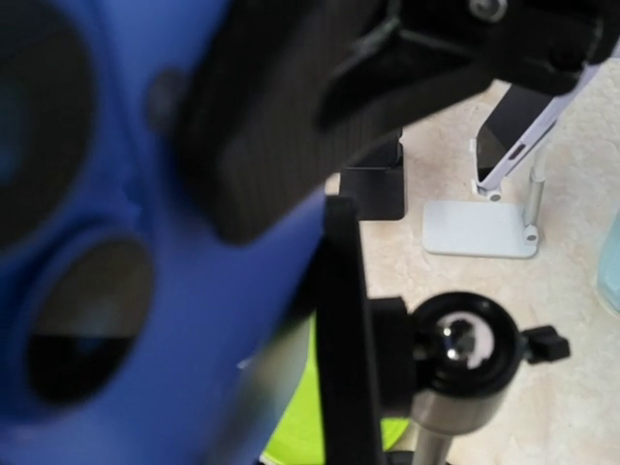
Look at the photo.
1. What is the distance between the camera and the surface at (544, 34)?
About 8.5 cm.
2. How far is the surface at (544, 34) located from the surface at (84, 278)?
I get 9.1 cm.
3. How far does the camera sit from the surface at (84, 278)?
The camera is 3.1 cm from the surface at (84, 278).
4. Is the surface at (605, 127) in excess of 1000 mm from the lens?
No
